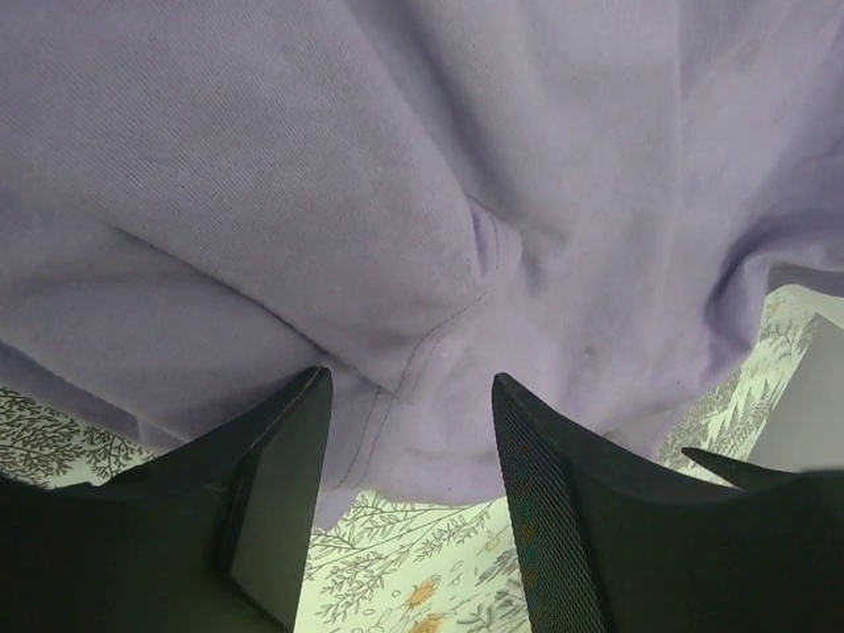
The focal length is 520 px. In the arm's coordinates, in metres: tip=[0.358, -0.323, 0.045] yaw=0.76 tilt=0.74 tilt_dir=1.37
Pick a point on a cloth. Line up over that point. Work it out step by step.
Cloth: at (420, 198)
Going straight down, the gripper lands at: (385, 367)
Gap right in the picture ≈ 0.004 m
Gap up in the picture ≈ 0.053 m
Picture right, in the arm's axes = (cos(yaw), sin(yaw)) = (cos(0.76), sin(0.76)) = (0.725, 0.689)
Picture up, in the arm's axes = (-sin(yaw), cos(yaw)) = (-0.689, 0.725)
Move = gap right · picture right + gap up · picture up = 0.004 · (0.725, 0.689) + 0.053 · (-0.689, 0.725) = (-0.034, 0.041) m
New position = tip + move = (0.358, -0.323) + (-0.034, 0.041) = (0.324, -0.282) m
Distance to move = √((-0.034)² + 0.041²) = 0.053 m
Lined up before the move (within 0.02 m)? 0.053 ≥ 0.02, so no
